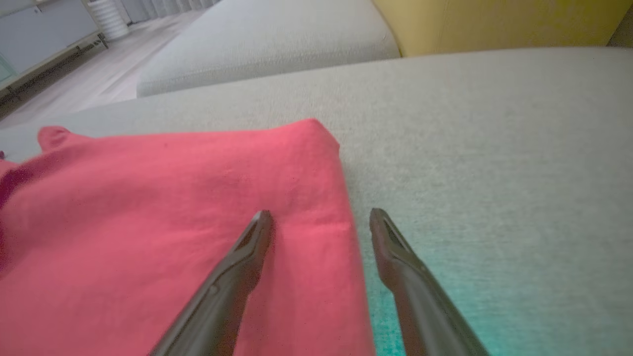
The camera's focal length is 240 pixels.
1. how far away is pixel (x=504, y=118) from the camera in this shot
16.7 cm
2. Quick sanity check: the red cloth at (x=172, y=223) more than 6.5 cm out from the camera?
yes
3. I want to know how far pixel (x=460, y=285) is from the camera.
9.9 cm
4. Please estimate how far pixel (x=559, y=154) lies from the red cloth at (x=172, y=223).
21.0 cm
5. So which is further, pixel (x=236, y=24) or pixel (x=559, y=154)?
pixel (x=236, y=24)
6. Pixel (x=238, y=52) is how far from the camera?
45.7 cm
